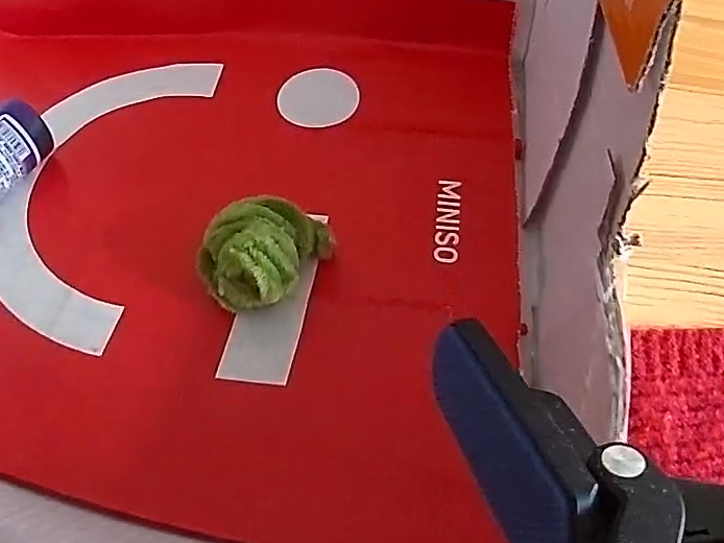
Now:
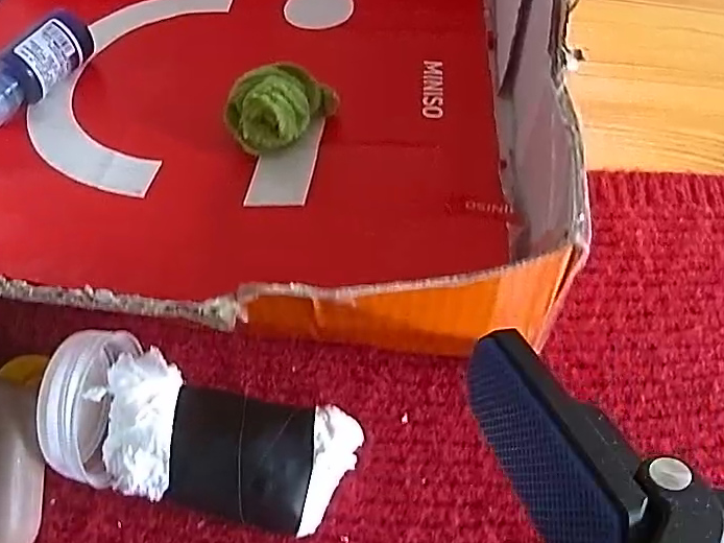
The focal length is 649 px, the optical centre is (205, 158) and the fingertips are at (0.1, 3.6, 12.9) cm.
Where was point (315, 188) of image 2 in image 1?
[300, 362]
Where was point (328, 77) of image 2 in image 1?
[323, 204]
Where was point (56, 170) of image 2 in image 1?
[5, 308]
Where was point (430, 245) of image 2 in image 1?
[431, 452]
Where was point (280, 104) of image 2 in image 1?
[261, 266]
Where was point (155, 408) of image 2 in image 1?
out of view
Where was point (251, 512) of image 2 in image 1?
out of view
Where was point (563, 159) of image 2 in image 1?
[602, 397]
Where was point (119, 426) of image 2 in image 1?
out of view
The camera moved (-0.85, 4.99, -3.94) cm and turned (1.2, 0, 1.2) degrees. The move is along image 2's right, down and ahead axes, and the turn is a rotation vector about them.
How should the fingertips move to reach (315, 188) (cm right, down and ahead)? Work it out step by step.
Same point in image 1: (300, 362)
Lens distortion: small
With the camera's turn undone = (300, 362) rotated by (-1.2, 0, -1.2) degrees = (305, 375)
Parallax in y = 375 - 188 = 187 px
Pixels from centre = 375 - 158 = 217 px
Depth = (focal length · move down - pixels from centre · move ahead) / parallax = (649 · 4.99 - 217 · (-3.94)) / 187 = (3238.51 - (-854.98)) / 187 = 4093.49 / 187 = 21.9 cm
Right of the camera = (x - centre x) · depth / focal length = (315 - 205) · 21.9 / 649 = 3.7 cm
Down from the camera = (y - centre y) · depth / focal length = (188 - 158) · 21.9 / 649 = 1.0 cm
Offset = (right, down, depth) - fingertips = (3.7, 1.0, 21.9) - (0.1, 3.6, 12.9) = (3.6, -2.6, 9.0) cm
Between the fingers? no
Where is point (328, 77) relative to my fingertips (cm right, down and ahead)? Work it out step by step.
Same point in image 1: (323, 204)
Lens distortion: small
With the camera's turn undone = (323, 204) rotated by (-1.2, 0, -1.2) degrees = (324, 215)
Parallax in y = 215 - 77 = 138 px
Pixels from centre = 215 - 158 = 57 px
Depth = (focal length · move down - pixels from centre · move ahead) / parallax = (649 · 4.99 - 57 · (-3.94)) / 138 = (3238.51 - (-224.58)) / 138 = 3463.09 / 138 = 25.1 cm
Right of the camera = (x - centre x) · depth / focal length = (328 - 205) · 25.1 / 649 = 4.8 cm
Down from the camera = (y - centre y) · depth / focal length = (77 - 158) · 25.1 / 649 = -3.1 cm
Offset = (right, down, depth) - fingertips = (4.8, -3.1, 25.1) - (0.1, 3.6, 12.9) = (4.7, -6.7, 12.2) cm
Between the fingers? no
